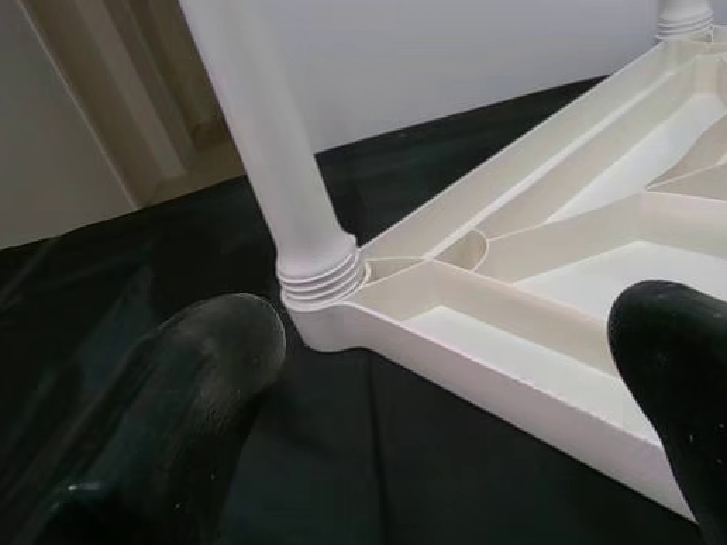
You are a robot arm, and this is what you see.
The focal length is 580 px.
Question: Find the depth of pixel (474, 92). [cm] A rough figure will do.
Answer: 50 cm.

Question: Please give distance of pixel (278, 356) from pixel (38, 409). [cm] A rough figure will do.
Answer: 24 cm.

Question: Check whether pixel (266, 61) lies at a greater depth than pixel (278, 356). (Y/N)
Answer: Y.

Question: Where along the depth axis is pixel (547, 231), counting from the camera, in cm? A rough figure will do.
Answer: 28 cm.

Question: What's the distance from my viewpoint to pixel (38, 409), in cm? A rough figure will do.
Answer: 29 cm.

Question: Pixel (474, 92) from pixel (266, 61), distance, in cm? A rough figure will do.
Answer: 32 cm.

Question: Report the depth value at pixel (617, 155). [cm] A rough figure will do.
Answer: 35 cm.

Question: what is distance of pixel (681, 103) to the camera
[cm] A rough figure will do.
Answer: 38 cm.

